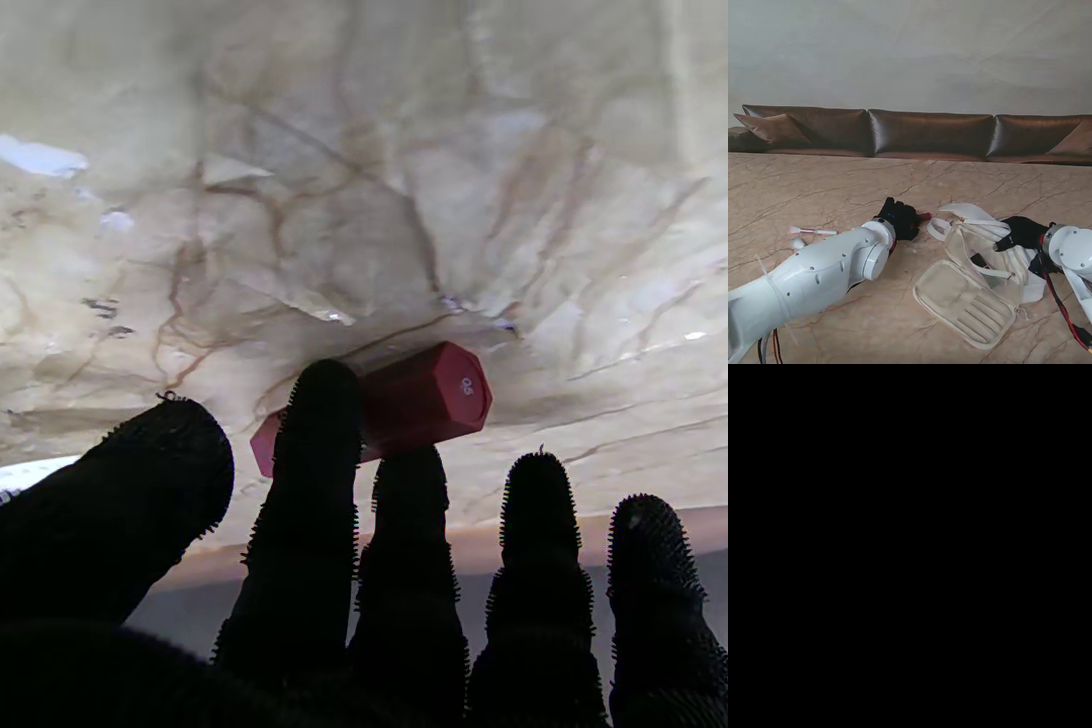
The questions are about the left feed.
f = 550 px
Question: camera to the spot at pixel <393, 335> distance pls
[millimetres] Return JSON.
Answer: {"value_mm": 134}

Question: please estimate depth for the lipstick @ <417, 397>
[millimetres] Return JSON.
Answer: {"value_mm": 132}

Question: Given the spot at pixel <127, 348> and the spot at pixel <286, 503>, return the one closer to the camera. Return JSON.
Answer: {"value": "spot at pixel <286, 503>"}

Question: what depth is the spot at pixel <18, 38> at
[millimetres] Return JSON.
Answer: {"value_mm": 72}

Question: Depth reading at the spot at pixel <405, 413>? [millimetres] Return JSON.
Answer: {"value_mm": 135}

